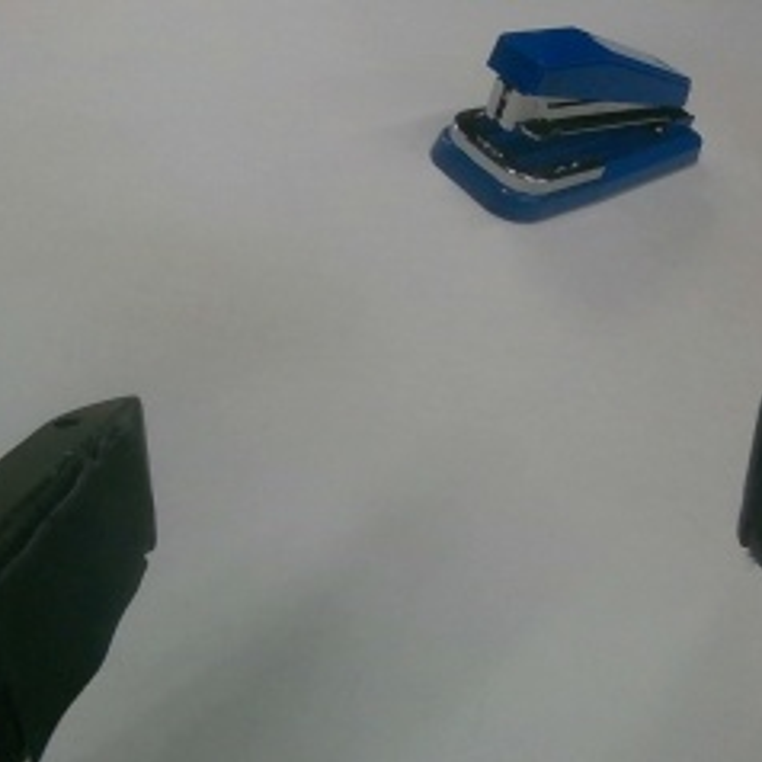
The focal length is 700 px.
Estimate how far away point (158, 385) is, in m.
0.180
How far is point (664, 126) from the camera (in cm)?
31.0
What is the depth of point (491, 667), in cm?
14.9
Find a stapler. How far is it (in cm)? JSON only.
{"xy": [577, 132], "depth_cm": 27.4}
